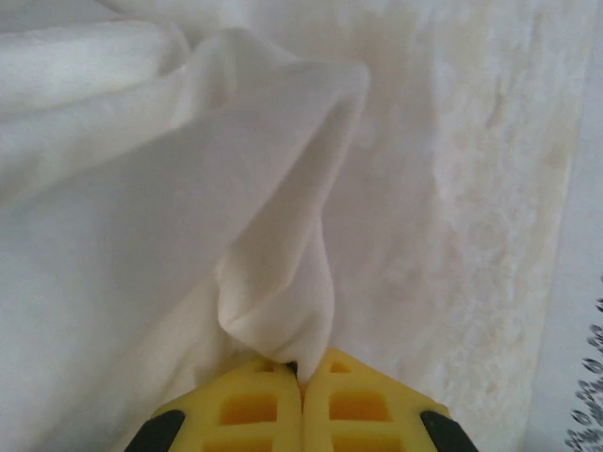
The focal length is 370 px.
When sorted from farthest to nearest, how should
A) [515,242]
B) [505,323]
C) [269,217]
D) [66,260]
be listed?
[505,323]
[515,242]
[269,217]
[66,260]

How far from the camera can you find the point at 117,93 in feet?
0.333

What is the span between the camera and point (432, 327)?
226 mm

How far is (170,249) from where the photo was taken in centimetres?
8.7

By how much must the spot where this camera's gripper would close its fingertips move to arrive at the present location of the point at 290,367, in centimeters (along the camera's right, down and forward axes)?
(-0.3, -0.5, -1.3)

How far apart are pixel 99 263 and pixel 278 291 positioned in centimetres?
3.9

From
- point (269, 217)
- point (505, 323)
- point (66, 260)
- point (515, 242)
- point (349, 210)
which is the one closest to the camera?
point (66, 260)

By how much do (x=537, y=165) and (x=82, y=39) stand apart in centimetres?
26.6

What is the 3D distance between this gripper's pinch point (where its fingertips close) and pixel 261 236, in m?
0.036

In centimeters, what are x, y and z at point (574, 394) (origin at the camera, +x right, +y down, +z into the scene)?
(24.6, 14.8, 33.1)

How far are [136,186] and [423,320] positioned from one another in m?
0.183

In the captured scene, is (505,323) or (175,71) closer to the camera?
(175,71)

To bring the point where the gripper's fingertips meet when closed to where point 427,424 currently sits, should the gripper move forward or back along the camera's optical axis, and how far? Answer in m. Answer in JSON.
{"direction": "back", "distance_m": 0.034}

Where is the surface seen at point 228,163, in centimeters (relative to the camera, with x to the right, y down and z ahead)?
(-1.8, -1.6, 9.2)

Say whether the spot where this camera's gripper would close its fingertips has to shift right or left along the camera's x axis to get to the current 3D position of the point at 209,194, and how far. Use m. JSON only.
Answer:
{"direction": "left", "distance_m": 0.023}

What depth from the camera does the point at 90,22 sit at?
9.4 cm

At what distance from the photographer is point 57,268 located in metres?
0.075

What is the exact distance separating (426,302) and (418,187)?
0.071m

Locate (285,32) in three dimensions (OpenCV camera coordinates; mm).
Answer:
(-6, -67, 124)

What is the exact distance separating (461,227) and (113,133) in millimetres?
187

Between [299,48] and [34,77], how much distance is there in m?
0.080

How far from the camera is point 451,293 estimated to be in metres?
0.228

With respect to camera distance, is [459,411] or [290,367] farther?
[459,411]

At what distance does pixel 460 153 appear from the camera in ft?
0.644

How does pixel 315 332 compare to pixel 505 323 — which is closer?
pixel 315 332

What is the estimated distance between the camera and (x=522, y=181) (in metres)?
0.243

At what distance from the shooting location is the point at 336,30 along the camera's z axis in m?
0.135
